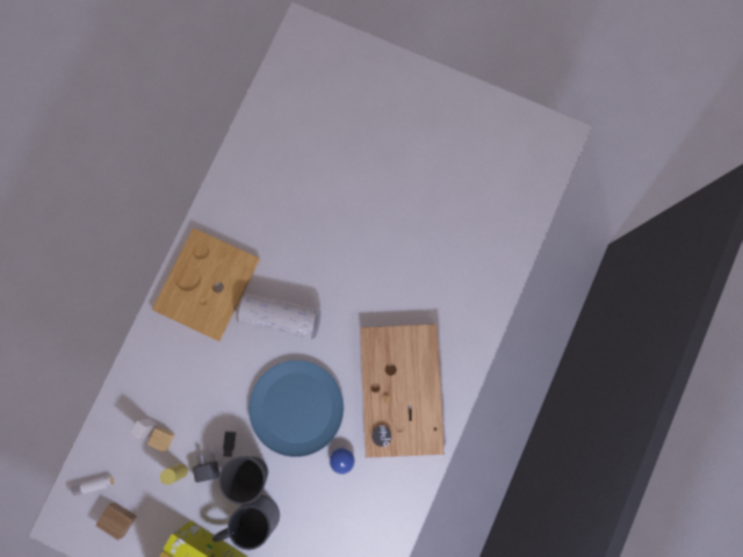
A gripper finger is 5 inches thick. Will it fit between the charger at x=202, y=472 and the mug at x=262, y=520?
no

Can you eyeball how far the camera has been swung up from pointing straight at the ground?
about 8°

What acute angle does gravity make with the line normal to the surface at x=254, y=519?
about 0°

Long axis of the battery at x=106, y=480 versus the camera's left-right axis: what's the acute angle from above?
about 14°

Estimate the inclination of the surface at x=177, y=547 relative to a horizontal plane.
about 1°

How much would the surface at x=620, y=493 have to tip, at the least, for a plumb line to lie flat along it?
about 0°

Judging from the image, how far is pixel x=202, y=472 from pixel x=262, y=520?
about 5 inches

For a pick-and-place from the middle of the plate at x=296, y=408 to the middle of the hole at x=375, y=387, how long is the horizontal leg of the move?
about 5 inches

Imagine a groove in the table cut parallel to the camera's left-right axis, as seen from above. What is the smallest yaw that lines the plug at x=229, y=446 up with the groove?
about 85°

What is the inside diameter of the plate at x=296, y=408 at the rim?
about 6 inches

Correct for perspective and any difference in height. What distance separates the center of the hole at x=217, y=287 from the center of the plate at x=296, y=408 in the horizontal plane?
about 10 inches

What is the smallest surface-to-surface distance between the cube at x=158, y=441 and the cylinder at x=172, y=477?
about 1 inch

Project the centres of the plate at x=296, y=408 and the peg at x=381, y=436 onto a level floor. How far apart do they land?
about 6 inches

